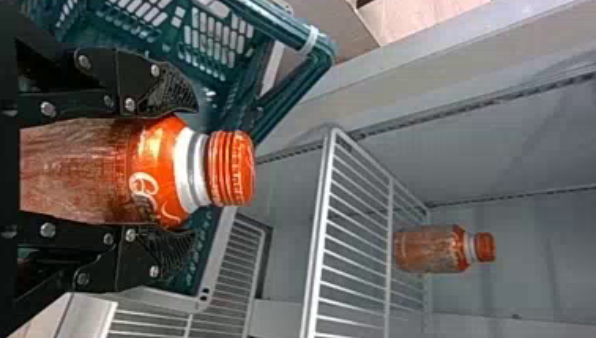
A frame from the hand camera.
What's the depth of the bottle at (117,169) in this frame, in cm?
Approx. 14.7 centimeters
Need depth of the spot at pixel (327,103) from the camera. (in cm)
Approx. 40.7 centimeters
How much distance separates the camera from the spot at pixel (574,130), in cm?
Approx. 38.4 centimeters
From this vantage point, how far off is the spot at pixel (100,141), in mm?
Approx. 150 millimeters
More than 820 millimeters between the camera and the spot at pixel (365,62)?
No
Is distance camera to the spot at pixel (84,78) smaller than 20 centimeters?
Yes
